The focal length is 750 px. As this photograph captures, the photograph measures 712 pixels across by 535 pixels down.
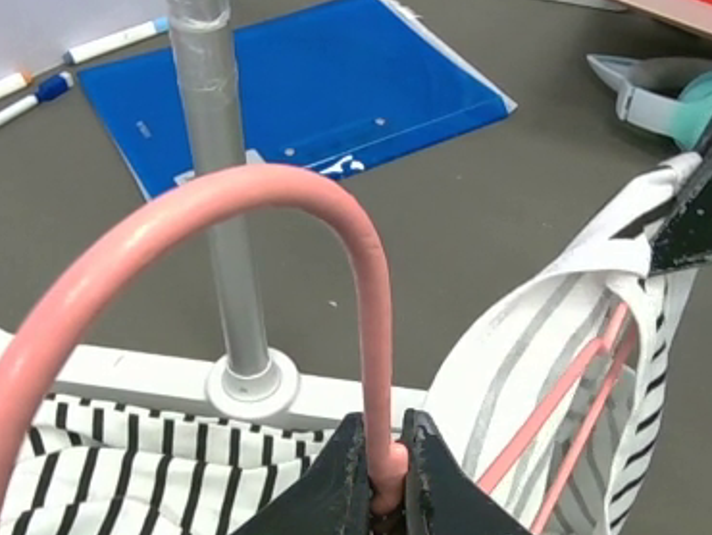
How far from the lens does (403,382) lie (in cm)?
48.4

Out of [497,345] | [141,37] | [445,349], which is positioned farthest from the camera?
[141,37]

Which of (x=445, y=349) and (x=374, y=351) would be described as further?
(x=445, y=349)

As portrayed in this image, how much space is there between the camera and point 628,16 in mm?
796

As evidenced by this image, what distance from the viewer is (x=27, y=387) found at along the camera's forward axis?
0.072 metres

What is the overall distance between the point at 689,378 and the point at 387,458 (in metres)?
0.433

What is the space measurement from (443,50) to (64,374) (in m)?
0.469

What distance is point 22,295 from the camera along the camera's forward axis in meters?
0.540

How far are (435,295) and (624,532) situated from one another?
20.4 cm

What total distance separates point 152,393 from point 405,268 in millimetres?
201

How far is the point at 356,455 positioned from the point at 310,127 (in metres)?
0.561

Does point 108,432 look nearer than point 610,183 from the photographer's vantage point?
Yes

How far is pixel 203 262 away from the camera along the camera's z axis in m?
0.560

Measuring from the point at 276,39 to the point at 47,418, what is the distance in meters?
0.479

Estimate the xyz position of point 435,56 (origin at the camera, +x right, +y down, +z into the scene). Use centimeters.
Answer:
(7.7, -20.0, 73.5)

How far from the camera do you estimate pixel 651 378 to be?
0.268m

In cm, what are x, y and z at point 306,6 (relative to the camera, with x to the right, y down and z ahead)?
(-5.0, -27.0, 81.0)

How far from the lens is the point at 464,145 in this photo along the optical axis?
65.2 cm

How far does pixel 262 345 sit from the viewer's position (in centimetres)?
42.7

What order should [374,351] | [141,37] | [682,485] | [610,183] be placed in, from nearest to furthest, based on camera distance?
1. [374,351]
2. [682,485]
3. [610,183]
4. [141,37]

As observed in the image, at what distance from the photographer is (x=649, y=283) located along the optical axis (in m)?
0.258

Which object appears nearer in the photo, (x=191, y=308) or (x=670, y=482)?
(x=670, y=482)

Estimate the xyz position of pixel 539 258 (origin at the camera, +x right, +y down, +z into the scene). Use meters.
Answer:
(0.137, -0.006, 0.560)
